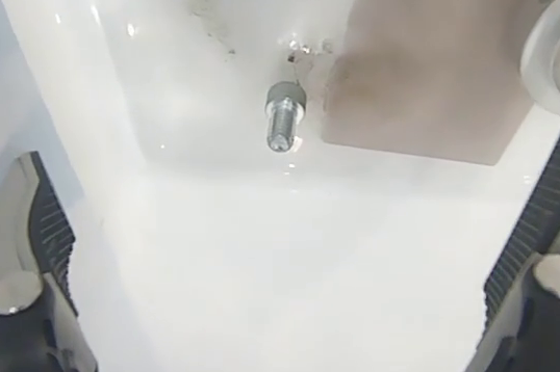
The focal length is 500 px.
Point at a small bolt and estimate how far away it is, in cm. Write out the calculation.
Location: (285, 102)
Opposite edges: (286, 81), (286, 152)
Span in the image = 152 - 81 = 71 px
Real span ≈ 2.1 cm
Depth = focal length · real span / span in the image = 500 · 2.1 / 71 = 14.8 cm
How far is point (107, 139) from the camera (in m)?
0.175
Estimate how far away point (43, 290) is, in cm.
8.4
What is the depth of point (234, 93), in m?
0.156
